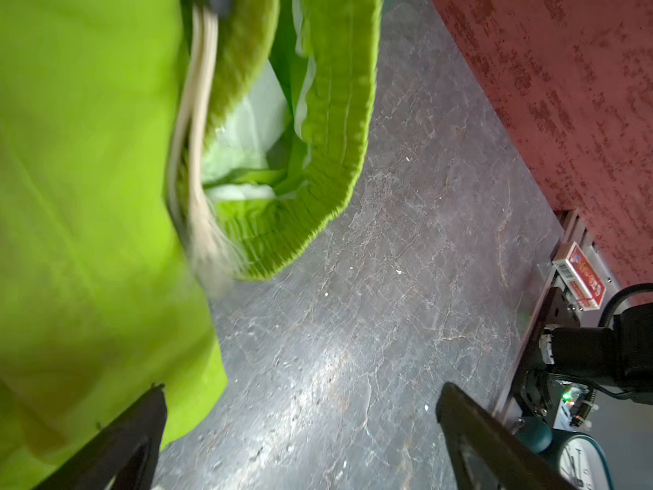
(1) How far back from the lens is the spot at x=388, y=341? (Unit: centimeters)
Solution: About 27.7 centimeters.
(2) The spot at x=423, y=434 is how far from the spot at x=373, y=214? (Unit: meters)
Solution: About 0.207 meters.
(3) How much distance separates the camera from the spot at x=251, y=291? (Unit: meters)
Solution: About 0.216 meters.
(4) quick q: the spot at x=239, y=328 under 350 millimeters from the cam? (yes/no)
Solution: Yes.
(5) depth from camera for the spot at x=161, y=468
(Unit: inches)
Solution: About 6.4 inches.
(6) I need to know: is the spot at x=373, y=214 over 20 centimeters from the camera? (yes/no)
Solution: Yes.
